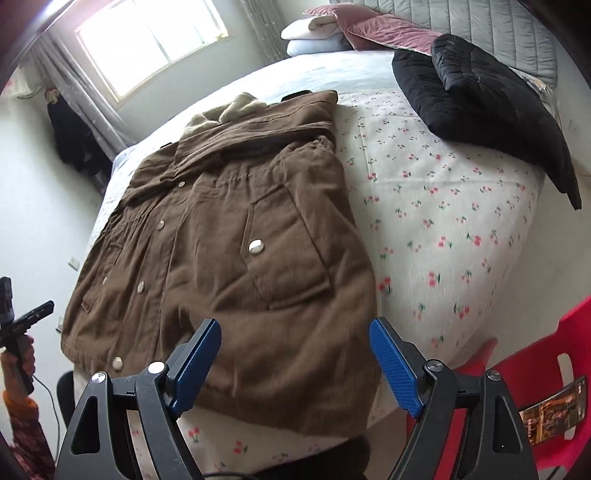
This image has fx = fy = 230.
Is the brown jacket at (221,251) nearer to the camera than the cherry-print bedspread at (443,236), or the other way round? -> cherry-print bedspread
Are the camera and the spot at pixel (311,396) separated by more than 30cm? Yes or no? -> no
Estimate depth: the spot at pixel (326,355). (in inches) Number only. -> 5.6
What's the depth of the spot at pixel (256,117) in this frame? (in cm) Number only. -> 43.5
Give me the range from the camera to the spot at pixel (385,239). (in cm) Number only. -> 21.0
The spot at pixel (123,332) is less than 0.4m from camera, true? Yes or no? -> yes
